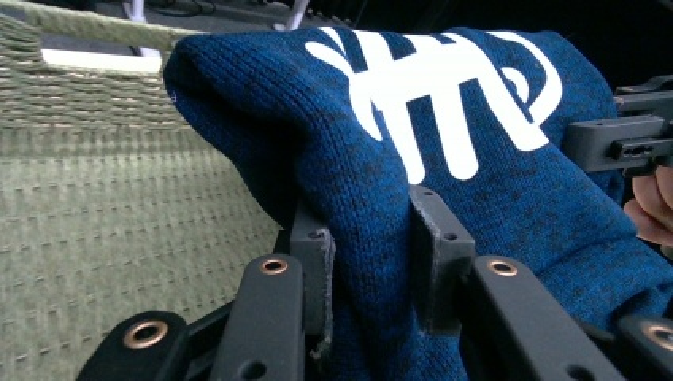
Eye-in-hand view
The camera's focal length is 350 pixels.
Prompt: Is pixel 561,202 in front of pixel 411,250, as seen from the camera? Return a boolean.
Response: false

Prompt: If I drew a straight line from pixel 496,103 to the knit at 381,238, how long would it be?
Response: about 9.0 cm

Prompt: Give me the depth of the knit at 381,238.
Response: about 8.3 cm

